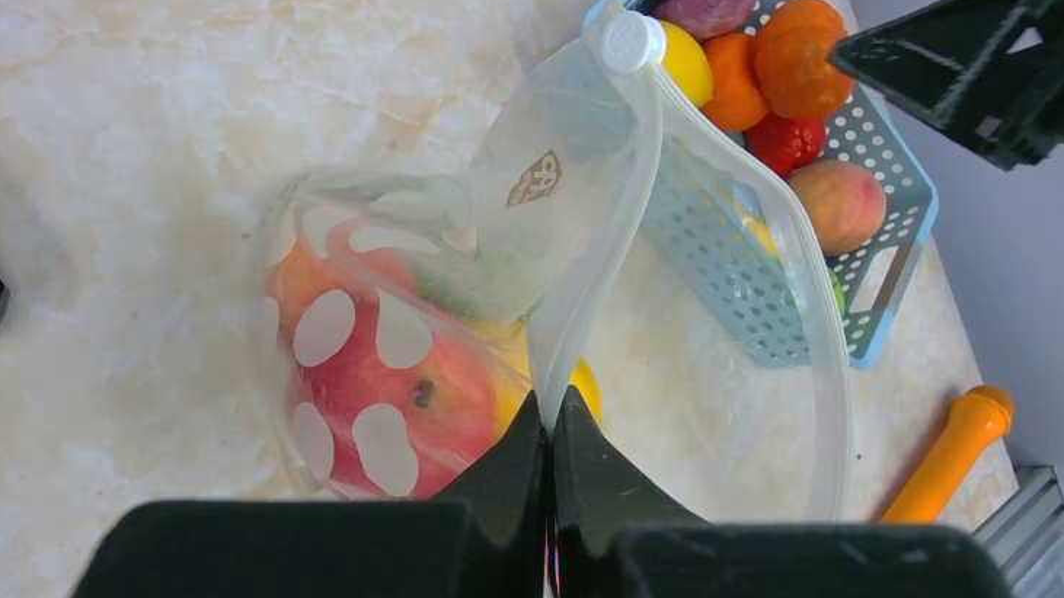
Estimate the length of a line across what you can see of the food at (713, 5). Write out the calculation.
Real size: about 7.1 cm
Endpoints: (655, 5), (753, 5)
Size in the image = 753 - 655 = 98 px
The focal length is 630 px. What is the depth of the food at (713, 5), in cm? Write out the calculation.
Depth = focal length * real size / size in the image = 630 * 7.1 / 98 = 45.6 cm
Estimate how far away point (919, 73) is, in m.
0.31
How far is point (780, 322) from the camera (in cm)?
44.5
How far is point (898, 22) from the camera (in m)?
0.32
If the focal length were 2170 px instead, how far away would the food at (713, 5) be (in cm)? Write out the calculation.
Depth = focal length * real size / size in the image = 2170 * 7.1 / 98 = 157.2 cm
